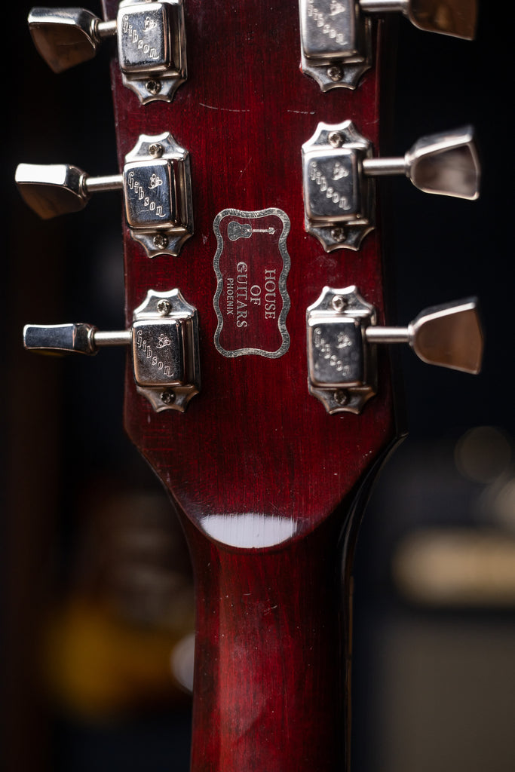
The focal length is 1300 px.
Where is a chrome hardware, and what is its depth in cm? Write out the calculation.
Position in the image: (360, 334)
Edge pixels: (308, 356), (481, 329)
Apparent size = sqrt((481 - 308)**2 + (356 - 329)**2) = 175 px
True size ~ 4.6 cm
Distance = focal length * true size / apparent size = 1300 * 4.6 / 175 = 34.2 cm
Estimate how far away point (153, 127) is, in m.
0.37
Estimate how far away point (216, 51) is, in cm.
35.9
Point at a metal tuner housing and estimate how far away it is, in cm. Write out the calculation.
Position in the image: (359, 168)
Edge pixels: (305, 194), (476, 154)
Apparent size = sqrt((476 - 305)**2 + (194 - 154)**2) = 176 px
True size ~ 4.6 cm
Distance = focal length * true size / apparent size = 1300 * 4.6 / 176 = 34.0 cm
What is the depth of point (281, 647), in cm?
36.1
